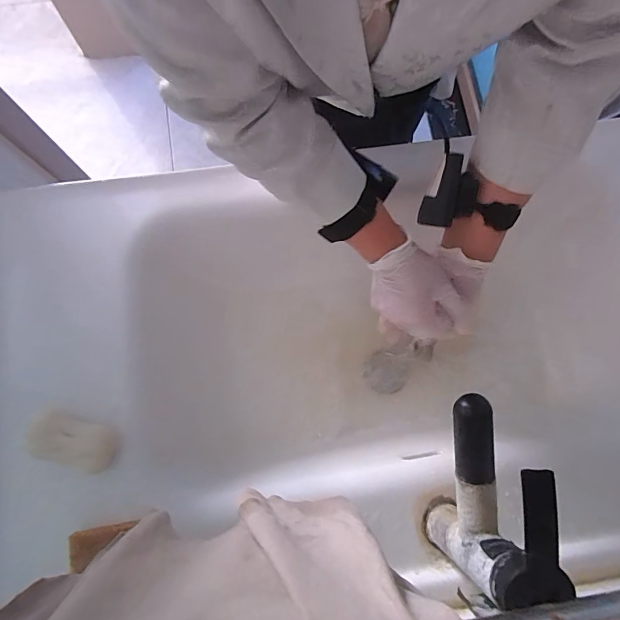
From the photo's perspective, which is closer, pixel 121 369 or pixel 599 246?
pixel 121 369

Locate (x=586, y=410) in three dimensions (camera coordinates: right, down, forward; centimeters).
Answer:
(34.4, 12.5, 48.1)

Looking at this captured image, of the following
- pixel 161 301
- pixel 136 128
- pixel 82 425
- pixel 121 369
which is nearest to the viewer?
pixel 82 425

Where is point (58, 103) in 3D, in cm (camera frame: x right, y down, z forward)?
(-94.2, -77.2, 144.3)

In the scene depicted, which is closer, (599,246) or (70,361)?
(70,361)

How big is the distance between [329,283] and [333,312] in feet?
0.14

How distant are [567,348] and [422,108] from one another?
0.38 meters

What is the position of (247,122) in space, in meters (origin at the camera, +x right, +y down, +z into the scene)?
(-0.050, -0.149, 0.306)

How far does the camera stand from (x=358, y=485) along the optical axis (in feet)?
1.40

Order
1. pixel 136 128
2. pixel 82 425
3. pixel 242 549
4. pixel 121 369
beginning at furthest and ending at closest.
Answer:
1. pixel 136 128
2. pixel 121 369
3. pixel 82 425
4. pixel 242 549

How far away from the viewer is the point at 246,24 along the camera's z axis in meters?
0.22

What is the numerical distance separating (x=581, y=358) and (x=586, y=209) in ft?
0.68

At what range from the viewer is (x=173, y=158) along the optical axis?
4.485 feet

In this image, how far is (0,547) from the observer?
0.38m

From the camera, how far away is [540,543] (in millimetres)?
238

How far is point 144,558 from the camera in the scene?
0.27 m

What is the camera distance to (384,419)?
545mm

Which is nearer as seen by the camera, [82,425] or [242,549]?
[242,549]

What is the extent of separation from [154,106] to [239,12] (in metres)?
1.43

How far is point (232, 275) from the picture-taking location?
53.9cm

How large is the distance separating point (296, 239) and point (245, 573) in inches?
17.18

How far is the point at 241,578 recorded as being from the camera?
207mm

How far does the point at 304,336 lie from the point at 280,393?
8.9 cm
